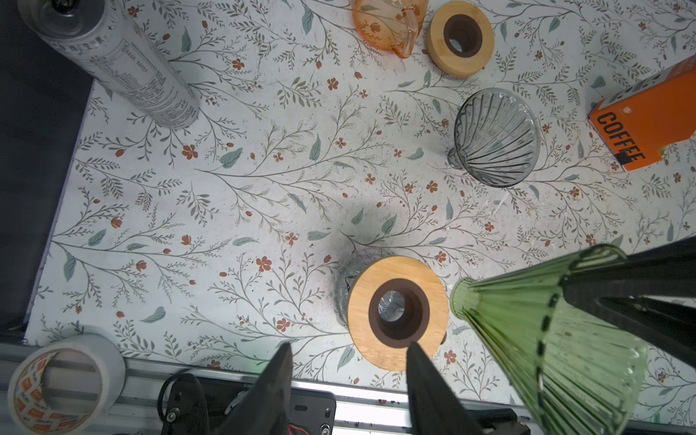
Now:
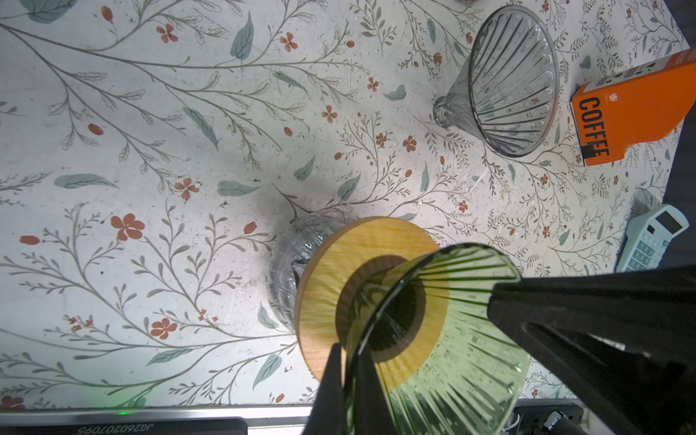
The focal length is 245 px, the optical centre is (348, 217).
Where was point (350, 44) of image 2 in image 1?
[379, 132]
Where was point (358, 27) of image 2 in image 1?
[383, 121]
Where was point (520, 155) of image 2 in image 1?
[512, 183]
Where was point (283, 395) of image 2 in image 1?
[358, 378]
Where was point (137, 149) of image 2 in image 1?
[267, 220]
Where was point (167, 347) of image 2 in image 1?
[285, 337]
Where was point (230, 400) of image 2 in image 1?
[323, 378]
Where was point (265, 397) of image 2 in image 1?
[346, 379]
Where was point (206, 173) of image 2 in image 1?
[300, 228]
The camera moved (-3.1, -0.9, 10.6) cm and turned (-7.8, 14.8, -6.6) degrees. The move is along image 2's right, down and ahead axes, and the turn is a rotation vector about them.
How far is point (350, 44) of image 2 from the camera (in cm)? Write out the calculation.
Same point in image 1: (379, 132)
Lens distortion: small, but non-square pixels can throw off triangulation
Depth by eye ≈ 22.9 cm
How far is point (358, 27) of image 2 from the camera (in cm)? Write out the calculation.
Same point in image 1: (383, 121)
Lens distortion: small, but non-square pixels can throw off triangulation
Depth by eye ≈ 23.0 cm
